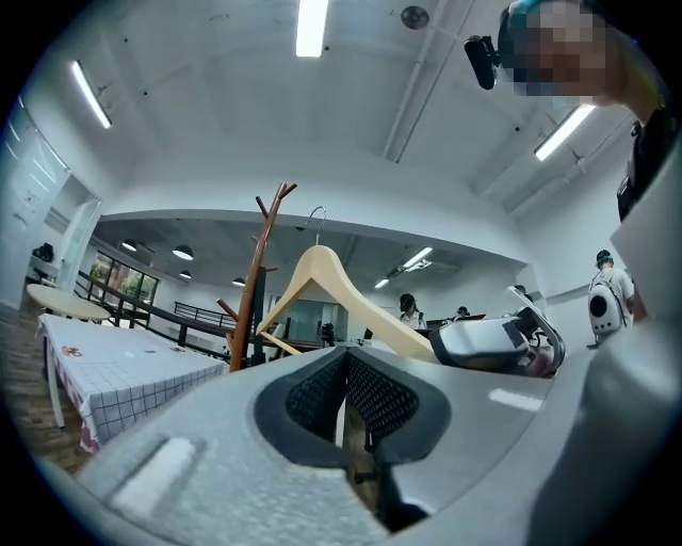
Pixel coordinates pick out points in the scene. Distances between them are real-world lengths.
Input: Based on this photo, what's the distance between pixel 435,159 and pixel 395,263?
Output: 126 inches.
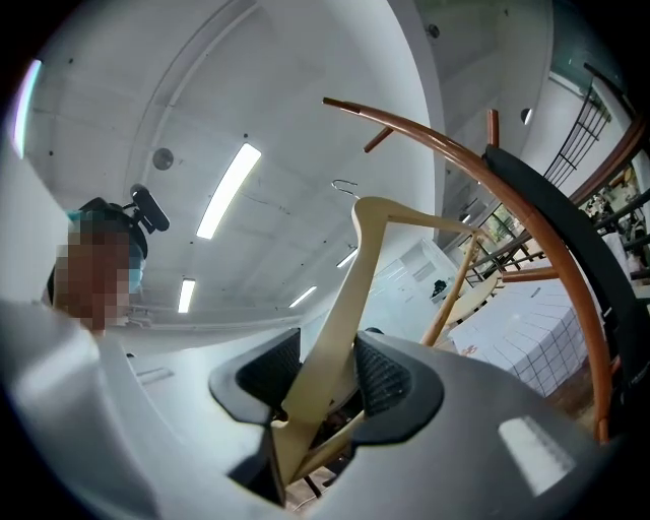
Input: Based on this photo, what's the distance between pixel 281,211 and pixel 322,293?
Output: 135 inches.
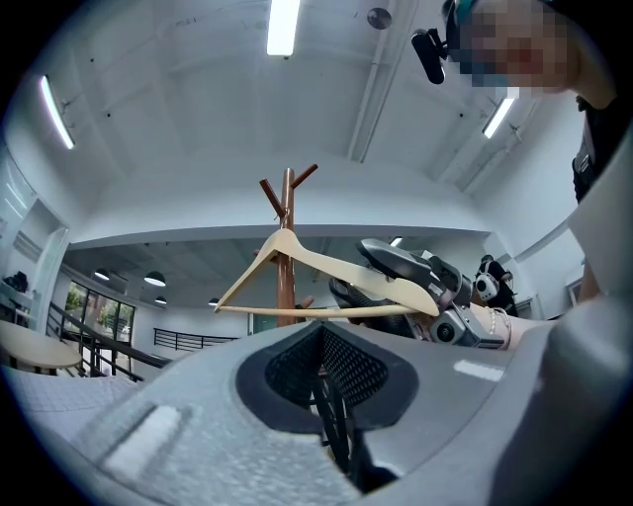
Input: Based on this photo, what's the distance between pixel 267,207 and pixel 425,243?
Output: 169 inches.
